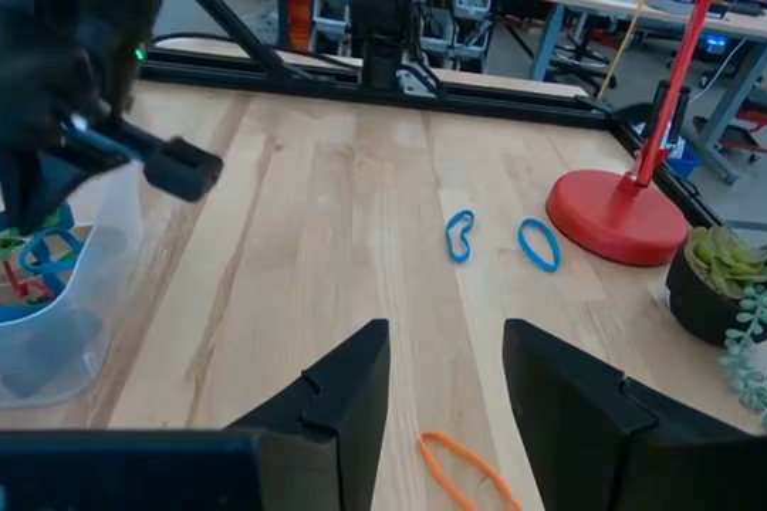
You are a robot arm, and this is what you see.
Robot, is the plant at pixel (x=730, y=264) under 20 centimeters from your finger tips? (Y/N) N
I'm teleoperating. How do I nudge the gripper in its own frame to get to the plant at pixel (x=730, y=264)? right by 24.5 centimeters; down by 7.3 centimeters; forward by 23.2 centimeters
